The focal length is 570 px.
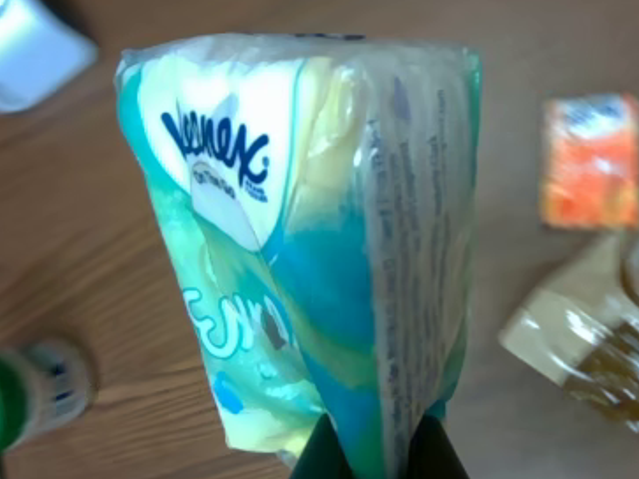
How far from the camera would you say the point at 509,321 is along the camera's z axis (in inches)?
13.75

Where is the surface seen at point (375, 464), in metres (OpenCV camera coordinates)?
(0.007, 0.028, 0.072)

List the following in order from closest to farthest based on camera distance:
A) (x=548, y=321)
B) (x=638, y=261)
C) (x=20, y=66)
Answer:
(x=638, y=261) < (x=548, y=321) < (x=20, y=66)

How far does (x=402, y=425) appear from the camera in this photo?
7.3 cm

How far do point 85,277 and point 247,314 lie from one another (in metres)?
0.400

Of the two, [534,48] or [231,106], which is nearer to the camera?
[231,106]

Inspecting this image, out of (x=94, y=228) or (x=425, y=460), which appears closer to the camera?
(x=425, y=460)

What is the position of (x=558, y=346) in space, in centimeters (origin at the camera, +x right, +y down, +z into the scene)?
(14.4, 6.4, 32.8)

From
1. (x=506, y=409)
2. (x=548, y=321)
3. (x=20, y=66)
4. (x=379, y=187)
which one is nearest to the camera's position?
(x=379, y=187)

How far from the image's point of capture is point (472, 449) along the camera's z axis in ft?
1.183

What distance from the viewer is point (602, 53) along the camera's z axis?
331mm

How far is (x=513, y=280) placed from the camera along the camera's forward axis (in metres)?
0.351

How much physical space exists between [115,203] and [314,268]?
1.339 ft

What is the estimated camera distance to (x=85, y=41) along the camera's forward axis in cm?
43.5

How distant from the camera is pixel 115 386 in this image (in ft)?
1.464

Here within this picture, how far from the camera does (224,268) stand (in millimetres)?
85

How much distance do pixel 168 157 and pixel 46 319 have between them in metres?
0.435

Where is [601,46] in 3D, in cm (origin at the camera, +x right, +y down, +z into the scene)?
(17.3, -11.9, 33.1)

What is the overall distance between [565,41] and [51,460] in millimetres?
479

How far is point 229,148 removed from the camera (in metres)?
0.068

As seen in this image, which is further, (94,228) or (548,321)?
(94,228)
